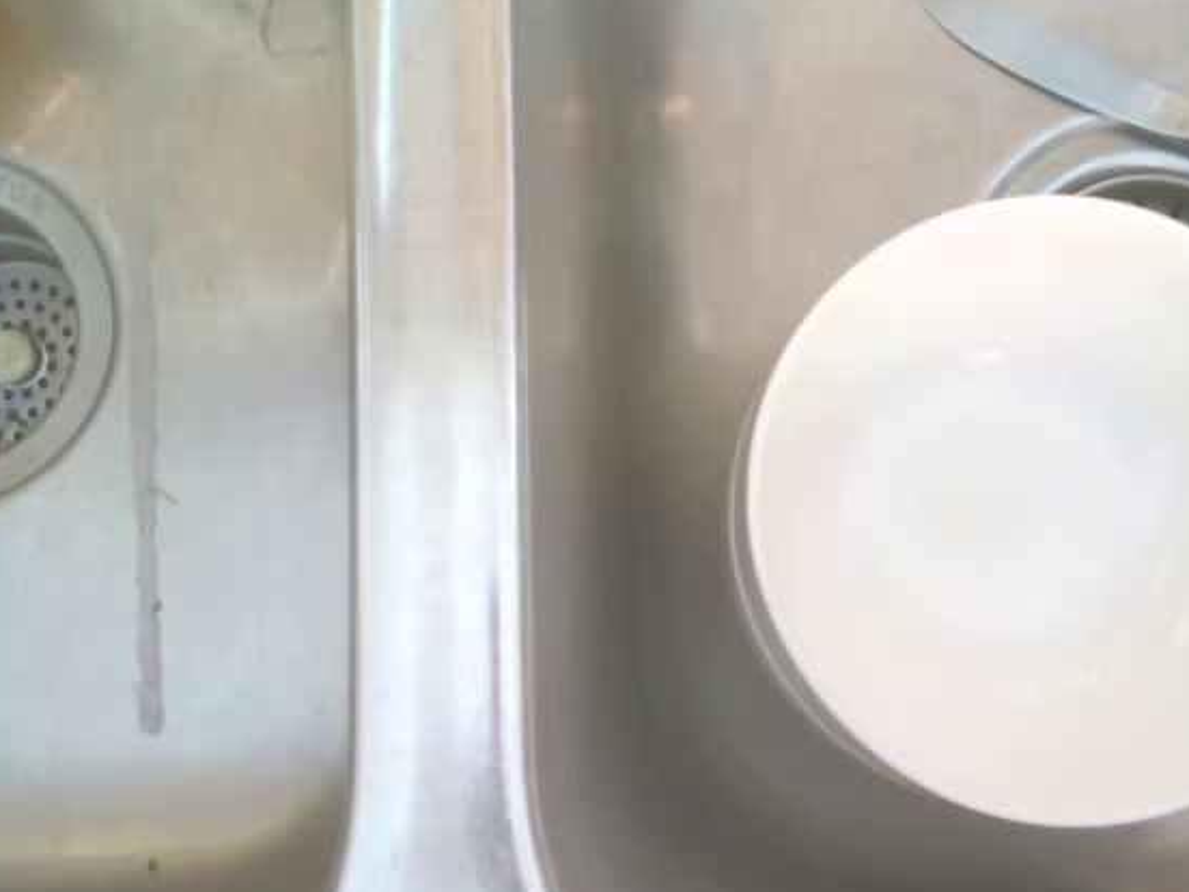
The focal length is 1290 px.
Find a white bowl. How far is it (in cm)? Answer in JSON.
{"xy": [1054, 505], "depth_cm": 35.0}
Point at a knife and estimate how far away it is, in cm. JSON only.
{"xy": [1118, 95], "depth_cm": 42.5}
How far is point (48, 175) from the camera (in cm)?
42.2
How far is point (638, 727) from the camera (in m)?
0.390
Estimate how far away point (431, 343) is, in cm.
22.5
